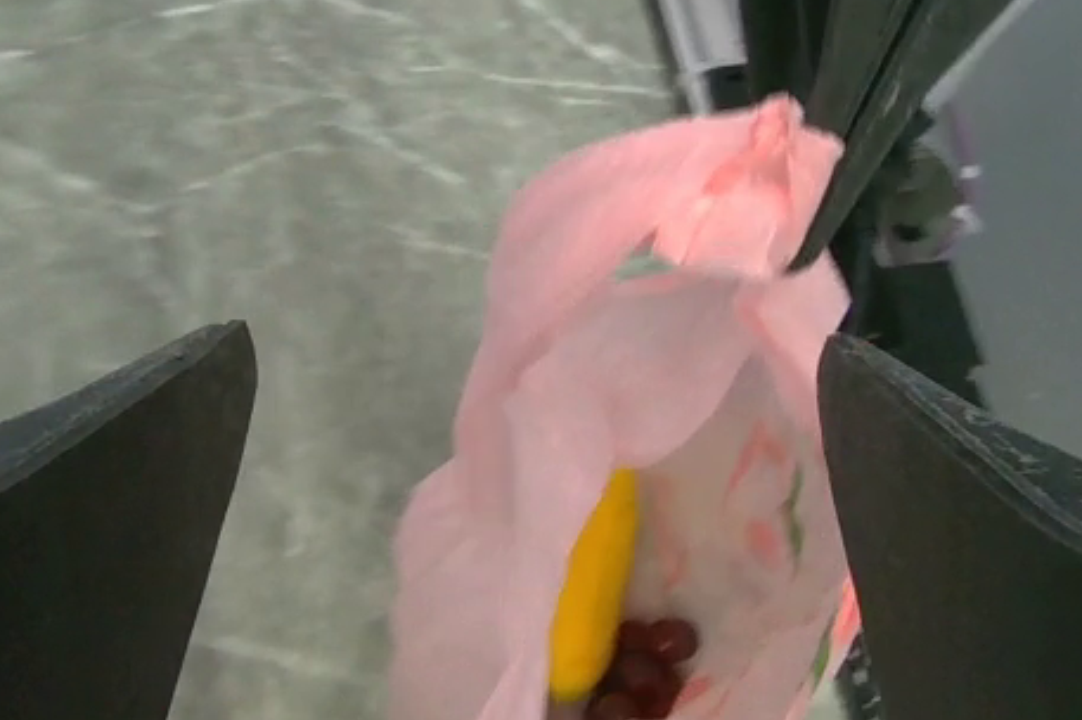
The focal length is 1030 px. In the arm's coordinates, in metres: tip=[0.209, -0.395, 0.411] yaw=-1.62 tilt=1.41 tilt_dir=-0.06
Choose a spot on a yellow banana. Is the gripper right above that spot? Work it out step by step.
Yellow banana: pixel (602, 595)
Where the gripper would land: (536, 675)
Error right in the picture ≈ 0.030 m
Error up in the picture ≈ 0.027 m
Picture right, in the arm's axes = (cos(yaw), sin(yaw)) = (cos(-1.62), sin(-1.62)) = (-0.049, -0.999)
Picture up, in the arm's axes = (-sin(yaw), cos(yaw)) = (0.999, -0.049)
Move = error right × picture right + error up × picture up = 0.030 × (-0.049, -0.999) + 0.027 × (0.999, -0.049) = (0.026, -0.031) m
New position = tip + move = (0.209, -0.395) + (0.026, -0.031) = (0.235, -0.426) m
Length of the move = √(0.026² + (-0.031)²) = 0.040 m
Lined up (within 0.02 m)? 0.040 ≥ 0.02, so no
